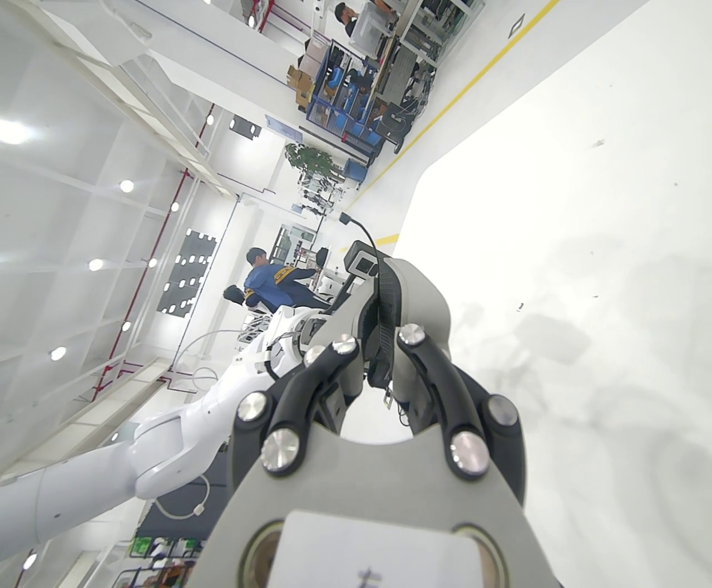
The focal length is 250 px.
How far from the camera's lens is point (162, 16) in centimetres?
346.0

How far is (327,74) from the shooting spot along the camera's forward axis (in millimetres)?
4093

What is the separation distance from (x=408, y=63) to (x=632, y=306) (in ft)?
14.582

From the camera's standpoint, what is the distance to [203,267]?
19.732ft

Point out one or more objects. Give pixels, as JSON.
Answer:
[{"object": "tie", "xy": [366, 230]}]

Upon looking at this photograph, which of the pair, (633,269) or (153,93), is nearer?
(633,269)

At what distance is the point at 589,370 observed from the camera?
22.2cm

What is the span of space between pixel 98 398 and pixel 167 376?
1.048 metres

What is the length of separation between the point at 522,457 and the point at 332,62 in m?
5.410

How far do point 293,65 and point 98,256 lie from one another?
4706 millimetres

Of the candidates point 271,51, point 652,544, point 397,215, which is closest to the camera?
point 652,544

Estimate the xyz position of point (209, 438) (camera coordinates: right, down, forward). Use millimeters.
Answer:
(-256, 249, 378)

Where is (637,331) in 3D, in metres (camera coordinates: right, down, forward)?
(0.211, 0.046, 0.202)

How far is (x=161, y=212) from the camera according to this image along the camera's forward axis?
5.503m

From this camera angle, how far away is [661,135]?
9.11 inches

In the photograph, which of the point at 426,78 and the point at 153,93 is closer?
the point at 426,78

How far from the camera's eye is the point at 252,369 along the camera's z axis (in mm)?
349

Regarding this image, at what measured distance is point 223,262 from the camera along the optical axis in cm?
607.5
